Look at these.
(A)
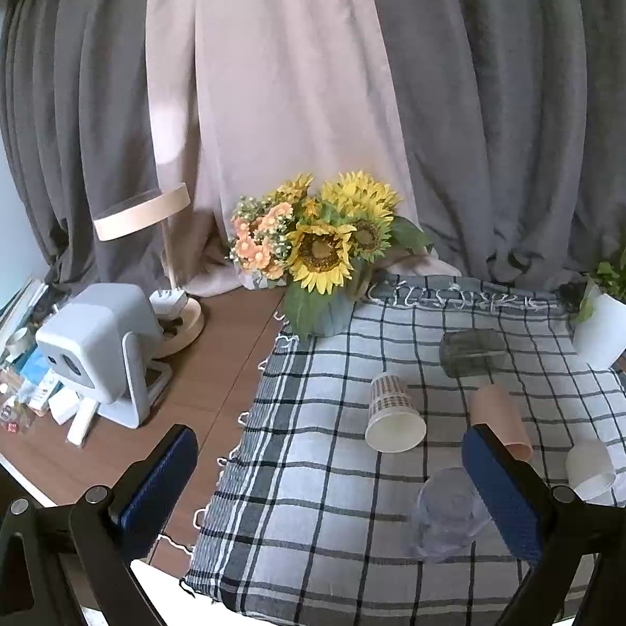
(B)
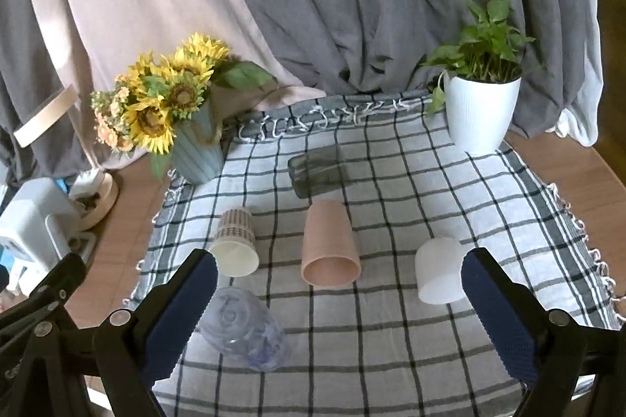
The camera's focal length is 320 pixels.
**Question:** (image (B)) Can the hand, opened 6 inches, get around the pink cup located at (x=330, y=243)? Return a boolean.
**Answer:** True

